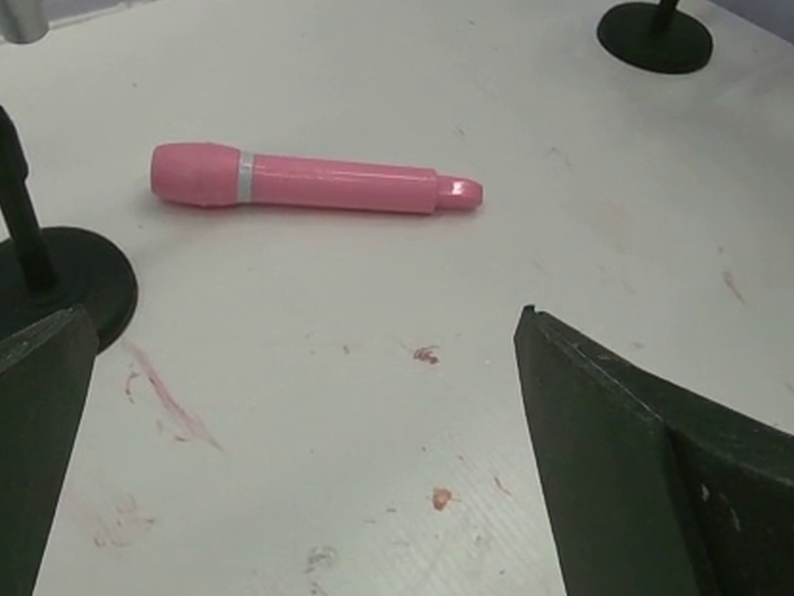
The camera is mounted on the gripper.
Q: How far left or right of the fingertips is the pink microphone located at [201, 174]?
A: 85 mm to the left, roughly.
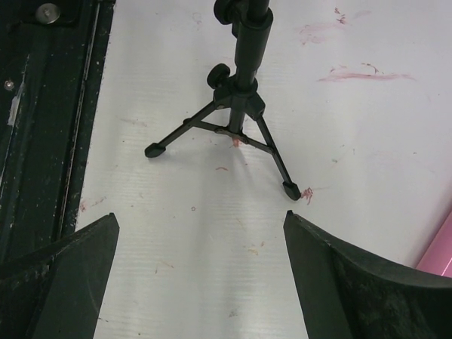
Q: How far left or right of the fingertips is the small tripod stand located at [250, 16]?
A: 27 mm to the right, roughly.
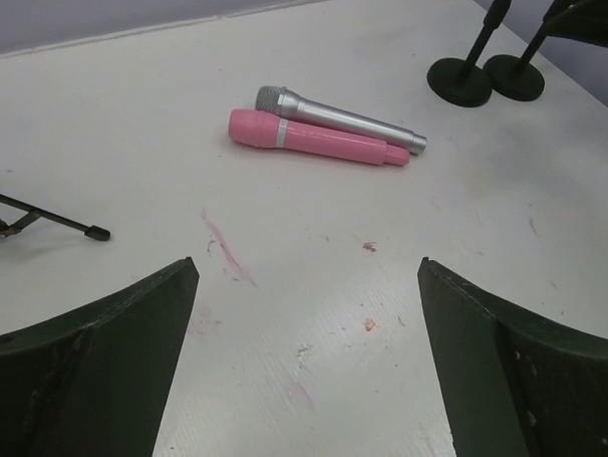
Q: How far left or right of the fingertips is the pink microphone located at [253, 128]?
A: 79 mm to the left, roughly.
